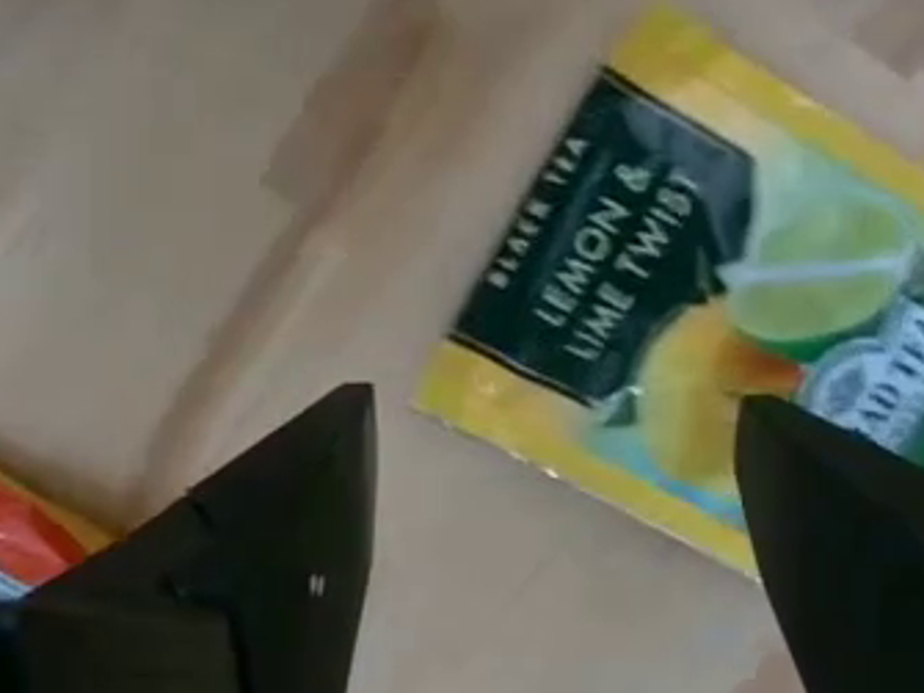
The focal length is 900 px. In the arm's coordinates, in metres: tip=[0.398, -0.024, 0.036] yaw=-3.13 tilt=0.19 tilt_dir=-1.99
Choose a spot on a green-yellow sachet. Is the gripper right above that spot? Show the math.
Green-yellow sachet: at (751, 288)
Going straight down, the gripper lands at: (543, 374)
Gap right in the picture ≈ 0.030 m
Gap up in the picture ≈ 0.013 m
Picture right, in the arm's axes = (cos(yaw), sin(yaw)) = (cos(-3.13), sin(-3.13)) = (-1.000, -0.012)
Picture up, in the arm's axes = (-sin(yaw), cos(yaw)) = (0.012, -1.000)
Move = gap right × picture right + gap up × picture up = 0.030 × (-1.000, -0.012) + 0.013 × (0.012, -1.000) = (-0.030, -0.013) m
Target = tip + move = (0.398, -0.024) + (-0.030, -0.013) = (0.368, -0.037) m
Length of the move = √((-0.030)² + (-0.013)²) = 0.033 m
Lined up (within 0.02 m)? 0.033 ≥ 0.02, so no
